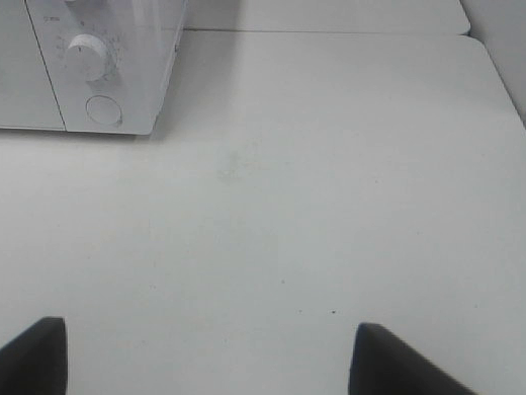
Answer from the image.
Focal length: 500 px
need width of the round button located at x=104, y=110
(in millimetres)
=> The round button located at x=104, y=110: about 34 millimetres.
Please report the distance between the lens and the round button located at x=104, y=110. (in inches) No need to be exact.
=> Depth: 20 inches.
